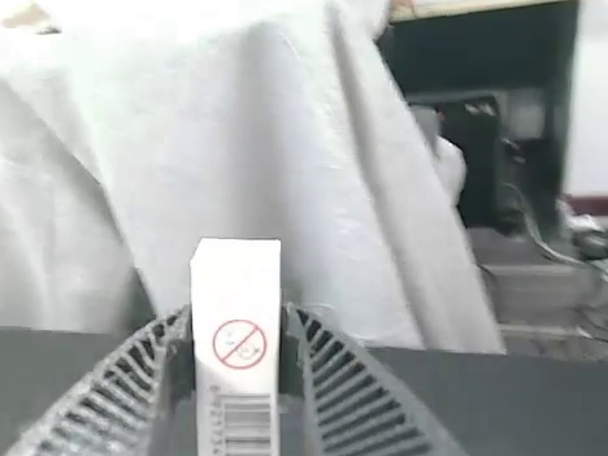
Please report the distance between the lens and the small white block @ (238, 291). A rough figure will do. 0.12 m
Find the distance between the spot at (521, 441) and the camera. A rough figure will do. 0.37 m
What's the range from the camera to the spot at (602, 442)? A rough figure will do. 0.36 m
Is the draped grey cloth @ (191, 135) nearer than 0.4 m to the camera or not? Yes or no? no
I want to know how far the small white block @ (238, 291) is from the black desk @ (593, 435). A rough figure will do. 0.32 m
